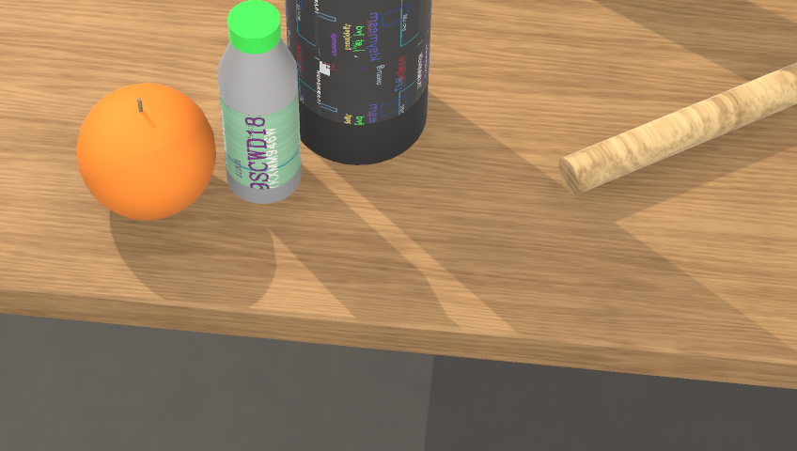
Measured point to point, the surface at (772, 80) and the bottle near (259, 106) are 33.7 centimetres apart.
The range from the camera to the bottle near (259, 106) is 112.2 centimetres.
The distance from the camera to the surface at (184, 129) is 114.1 centimetres.
The surface at (672, 375) sits 115.6 centimetres from the camera.
